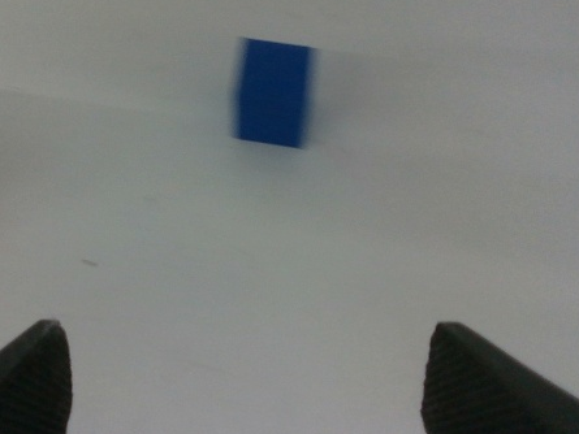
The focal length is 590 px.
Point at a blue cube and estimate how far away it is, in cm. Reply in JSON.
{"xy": [272, 94], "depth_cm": 38.8}
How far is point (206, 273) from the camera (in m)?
0.38
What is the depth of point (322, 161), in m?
0.42
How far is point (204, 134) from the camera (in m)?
0.43
